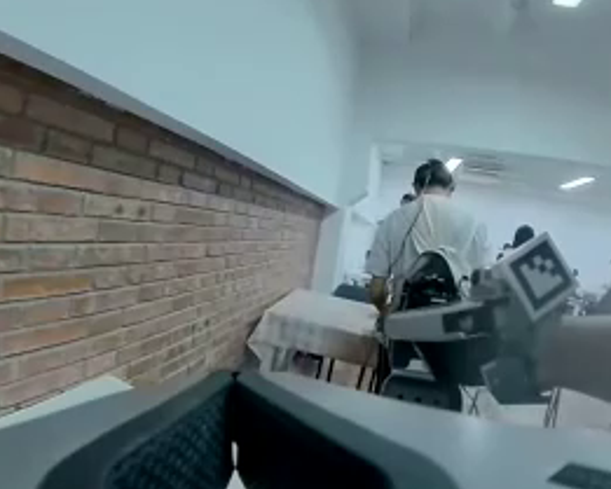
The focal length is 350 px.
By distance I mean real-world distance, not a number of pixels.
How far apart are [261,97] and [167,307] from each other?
78.7 centimetres

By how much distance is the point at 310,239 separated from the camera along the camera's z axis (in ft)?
9.538

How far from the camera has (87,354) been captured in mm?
748

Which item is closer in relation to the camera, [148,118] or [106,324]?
[148,118]

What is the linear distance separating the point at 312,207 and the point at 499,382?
251.4 centimetres

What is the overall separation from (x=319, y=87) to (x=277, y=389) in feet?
6.722

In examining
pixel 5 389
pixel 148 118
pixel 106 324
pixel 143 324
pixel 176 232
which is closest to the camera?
pixel 5 389

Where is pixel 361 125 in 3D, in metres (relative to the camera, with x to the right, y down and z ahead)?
(0.560, -1.120, 3.281)

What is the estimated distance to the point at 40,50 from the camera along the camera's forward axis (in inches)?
14.06

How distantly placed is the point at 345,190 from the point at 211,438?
10.748 feet

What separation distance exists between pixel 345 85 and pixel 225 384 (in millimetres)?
2929

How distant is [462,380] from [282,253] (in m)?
1.859

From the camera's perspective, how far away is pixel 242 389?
4.07 inches

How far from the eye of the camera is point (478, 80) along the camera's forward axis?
118.97 inches

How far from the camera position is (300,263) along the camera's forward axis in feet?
8.984

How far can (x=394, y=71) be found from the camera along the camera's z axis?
10.455ft

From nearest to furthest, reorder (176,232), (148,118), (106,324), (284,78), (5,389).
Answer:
(5,389) → (148,118) → (106,324) → (176,232) → (284,78)

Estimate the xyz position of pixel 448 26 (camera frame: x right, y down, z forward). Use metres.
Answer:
(1.461, -2.022, 3.020)

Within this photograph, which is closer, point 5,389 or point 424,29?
point 5,389

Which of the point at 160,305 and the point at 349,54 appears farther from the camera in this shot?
the point at 349,54

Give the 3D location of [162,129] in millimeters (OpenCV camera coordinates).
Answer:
(-386, -316, 876)

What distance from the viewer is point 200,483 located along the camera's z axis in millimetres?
89

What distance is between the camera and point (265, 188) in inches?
68.68
